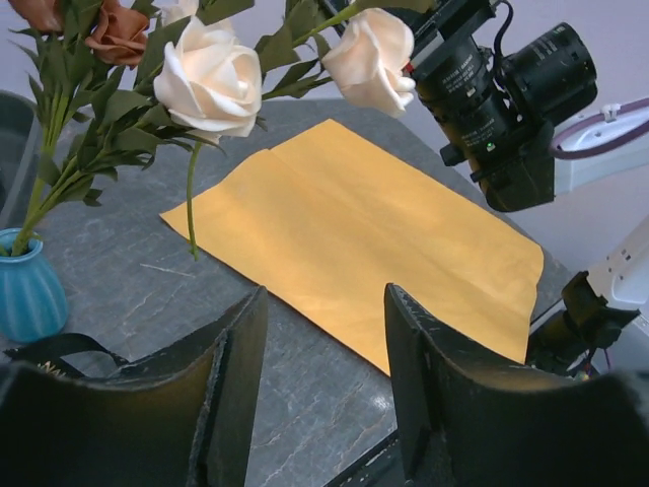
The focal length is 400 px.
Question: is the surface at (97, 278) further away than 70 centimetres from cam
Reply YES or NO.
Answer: NO

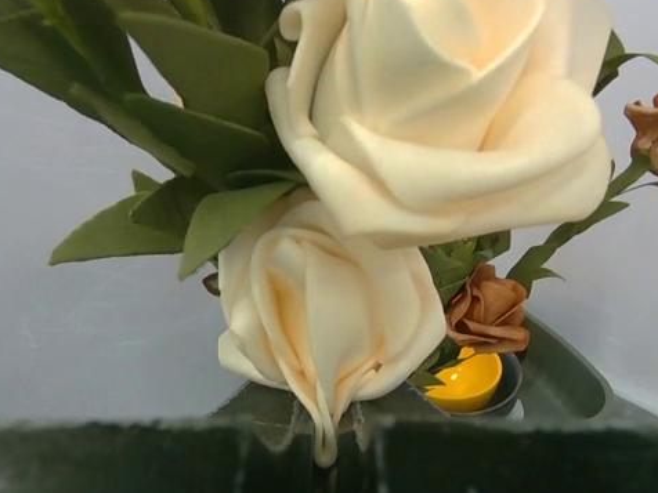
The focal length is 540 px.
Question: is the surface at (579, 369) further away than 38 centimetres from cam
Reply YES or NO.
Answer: YES

